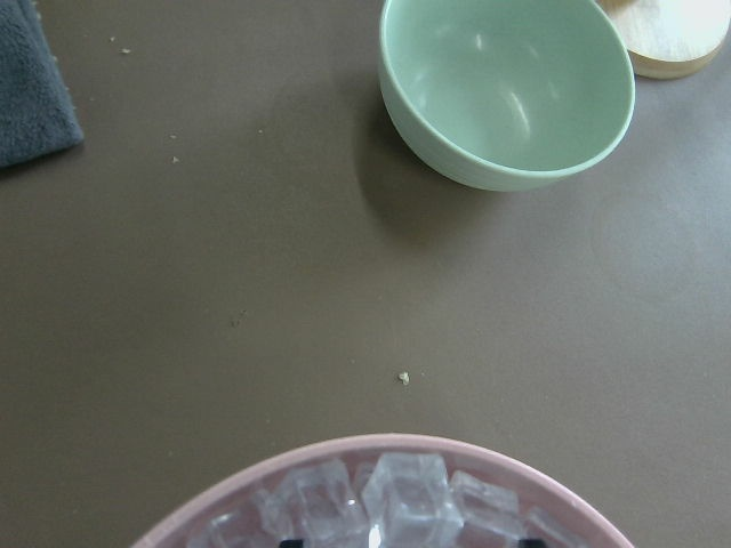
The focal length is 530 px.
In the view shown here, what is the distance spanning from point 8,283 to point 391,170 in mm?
191

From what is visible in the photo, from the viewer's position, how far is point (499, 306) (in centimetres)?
28.0

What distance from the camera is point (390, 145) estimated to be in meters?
0.294

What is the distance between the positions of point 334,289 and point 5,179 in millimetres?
162

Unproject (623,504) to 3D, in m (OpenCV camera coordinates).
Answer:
(0.127, 0.115, 0.261)

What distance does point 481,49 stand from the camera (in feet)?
0.996

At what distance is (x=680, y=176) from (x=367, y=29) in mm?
216

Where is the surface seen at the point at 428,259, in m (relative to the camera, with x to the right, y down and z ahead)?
(0.033, -0.007, 0.279)

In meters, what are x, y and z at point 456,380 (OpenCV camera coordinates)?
(0.044, 0.054, 0.263)

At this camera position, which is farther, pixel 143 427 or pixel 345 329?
pixel 345 329

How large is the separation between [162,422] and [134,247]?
0.082 metres

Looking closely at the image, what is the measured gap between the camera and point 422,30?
0.925 feet

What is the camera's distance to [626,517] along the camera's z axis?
26.0cm

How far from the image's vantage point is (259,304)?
25.3 cm

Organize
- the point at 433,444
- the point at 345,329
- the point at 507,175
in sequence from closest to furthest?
the point at 433,444 → the point at 507,175 → the point at 345,329

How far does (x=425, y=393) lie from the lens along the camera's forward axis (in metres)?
0.257

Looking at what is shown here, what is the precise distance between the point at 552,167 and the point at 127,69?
0.741 ft

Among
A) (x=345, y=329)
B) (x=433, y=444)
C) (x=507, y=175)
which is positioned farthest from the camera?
(x=345, y=329)

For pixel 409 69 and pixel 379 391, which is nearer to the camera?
pixel 379 391

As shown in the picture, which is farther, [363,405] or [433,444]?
[363,405]

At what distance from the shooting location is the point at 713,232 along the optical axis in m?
0.325

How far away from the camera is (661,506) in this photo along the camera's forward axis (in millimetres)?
265

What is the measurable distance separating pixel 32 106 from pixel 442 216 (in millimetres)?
206
